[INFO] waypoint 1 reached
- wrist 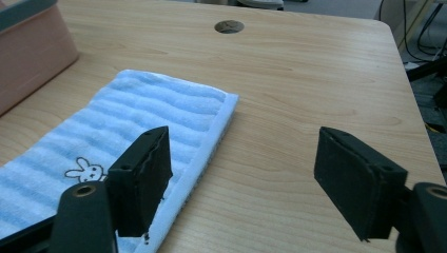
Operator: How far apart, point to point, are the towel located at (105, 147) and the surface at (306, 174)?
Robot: 173 millimetres.
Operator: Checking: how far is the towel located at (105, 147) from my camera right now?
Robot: 198 millimetres.
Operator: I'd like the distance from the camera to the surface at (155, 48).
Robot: 340 millimetres.
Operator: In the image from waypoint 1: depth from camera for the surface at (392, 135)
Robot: 218 millimetres.
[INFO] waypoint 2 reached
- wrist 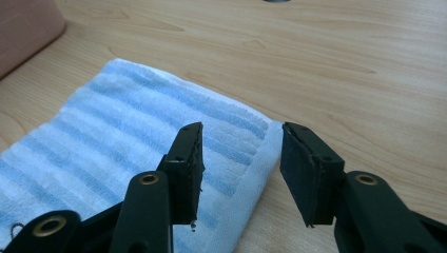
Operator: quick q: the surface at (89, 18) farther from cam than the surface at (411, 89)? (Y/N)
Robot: Y.
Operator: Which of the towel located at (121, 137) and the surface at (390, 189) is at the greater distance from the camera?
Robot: The towel located at (121, 137).
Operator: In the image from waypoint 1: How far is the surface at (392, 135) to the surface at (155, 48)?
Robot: 315 millimetres.
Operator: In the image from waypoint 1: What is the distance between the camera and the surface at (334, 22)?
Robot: 380 millimetres.
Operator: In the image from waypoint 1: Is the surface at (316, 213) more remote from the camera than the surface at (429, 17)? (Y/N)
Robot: N.
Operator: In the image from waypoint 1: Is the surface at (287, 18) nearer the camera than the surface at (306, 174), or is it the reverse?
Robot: The surface at (306, 174).
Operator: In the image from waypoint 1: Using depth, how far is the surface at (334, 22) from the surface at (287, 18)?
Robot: 78 millimetres.
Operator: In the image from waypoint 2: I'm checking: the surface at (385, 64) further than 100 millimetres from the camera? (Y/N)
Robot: Y.
